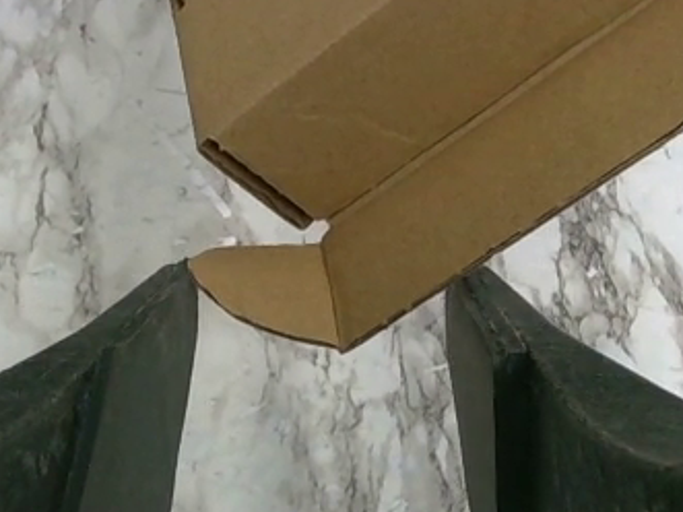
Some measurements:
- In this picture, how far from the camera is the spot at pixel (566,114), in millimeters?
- 126 millimeters
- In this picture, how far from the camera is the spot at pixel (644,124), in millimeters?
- 117 millimeters
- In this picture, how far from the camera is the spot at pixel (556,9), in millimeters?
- 126 millimeters
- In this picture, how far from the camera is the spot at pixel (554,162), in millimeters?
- 124 millimeters
